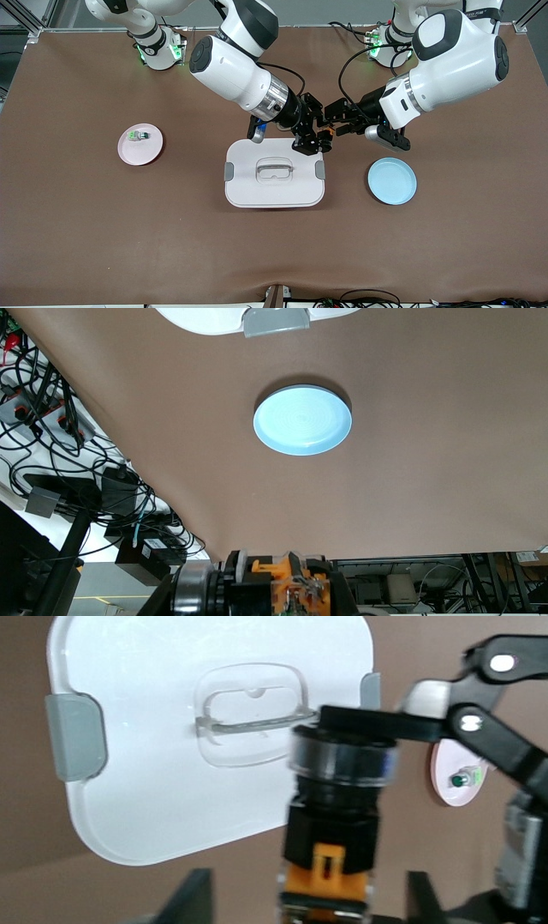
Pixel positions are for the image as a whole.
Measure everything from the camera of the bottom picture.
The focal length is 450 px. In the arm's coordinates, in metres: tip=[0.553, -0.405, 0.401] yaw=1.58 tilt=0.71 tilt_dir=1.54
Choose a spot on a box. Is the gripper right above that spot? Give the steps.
Box: pixel (158, 717)
Going straight down, the gripper lands at: (306, 904)
Offset right in the image ~ 0.036 m (as if seen from straight overhead; perspective puts the point's pixel left of the landing spot)
Offset up in the image ~ 0.056 m
Image right, in the arm's axes = (cos(yaw), sin(yaw)) = (cos(1.58), sin(1.58)) = (-0.009, 1.000)
Image up, in the arm's axes = (-sin(yaw), cos(yaw)) = (-1.000, -0.009)
Move = offset right * image right + offset up * image up = 0.036 * (-0.009, 1.000) + 0.056 * (-1.000, -0.009) = (-0.056, 0.035) m
New position = tip + move = (0.553, -0.405) + (-0.056, 0.035) = (0.497, -0.370) m
Distance to move = sqrt((-0.056)**2 + 0.035**2) = 0.066 m
Lined up (within 0.02 m)? 0.066 >= 0.02, so no
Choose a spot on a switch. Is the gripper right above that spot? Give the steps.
Switch: pixel (329, 845)
Going straight down, the gripper lands at: (306, 904)
Offset right in the image ~ -0.001 m
Offset up in the image ~ 0.026 m
Image right, in the arm's axes = (cos(yaw), sin(yaw)) = (cos(1.58), sin(1.58)) = (-0.009, 1.000)
Image up, in the arm's axes = (-sin(yaw), cos(yaw)) = (-1.000, -0.009)
Move = offset right * image right + offset up * image up = -0.001 * (-0.009, 1.000) + 0.026 * (-1.000, -0.009) = (-0.026, -0.001) m
New position = tip + move = (0.553, -0.405) + (-0.026, -0.001) = (0.527, -0.406) m
Distance to move = sqrt((-0.026)**2 + (-0.001)**2) = 0.026 m
Lined up (within 0.02 m)? 0.026 >= 0.02, so no
